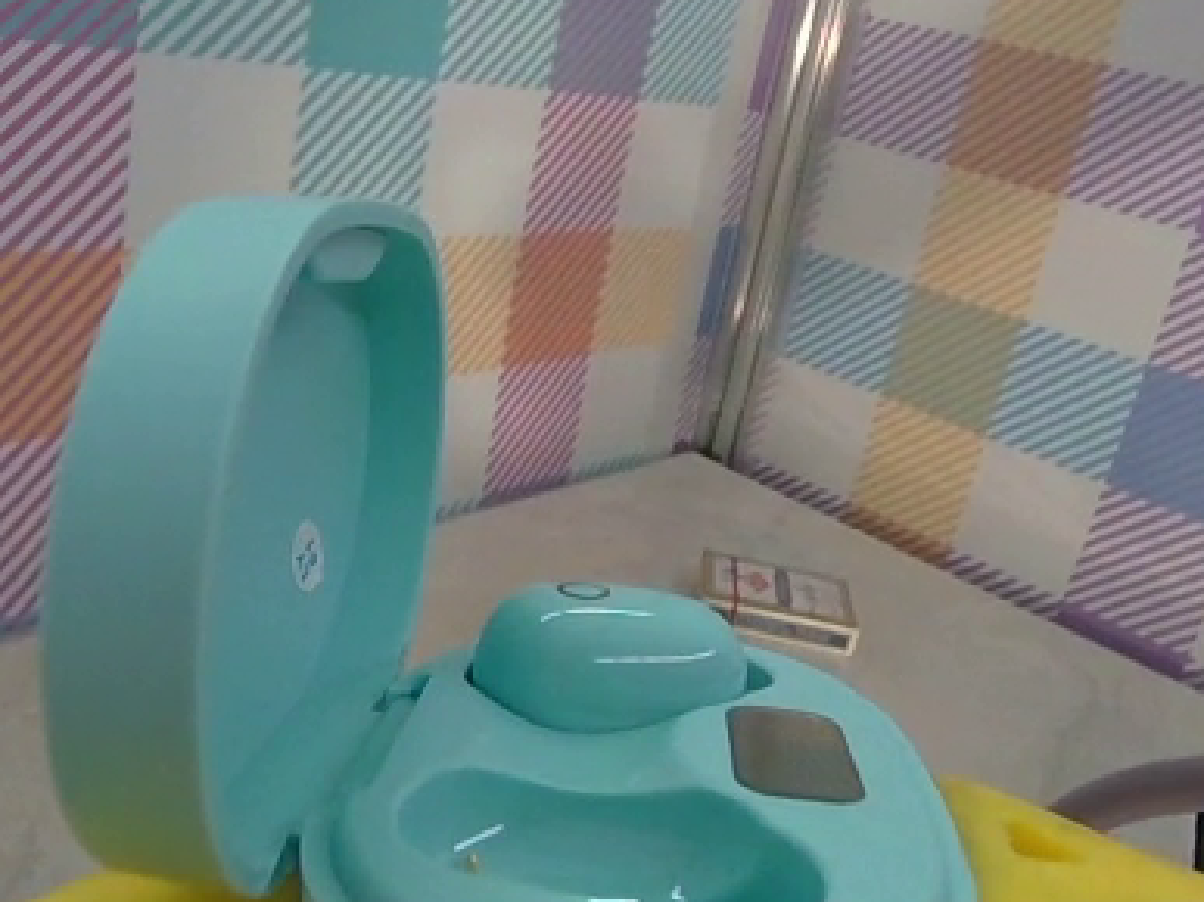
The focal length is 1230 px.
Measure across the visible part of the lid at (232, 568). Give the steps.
Real size ≈ 3.5 cm
Edges: (181, 880), (294, 202)
Size in the image = sqrt((294 - 181)^2 + (880 - 202)^2) = 687 px
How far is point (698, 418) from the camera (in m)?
0.993
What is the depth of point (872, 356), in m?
0.925
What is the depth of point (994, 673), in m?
0.696
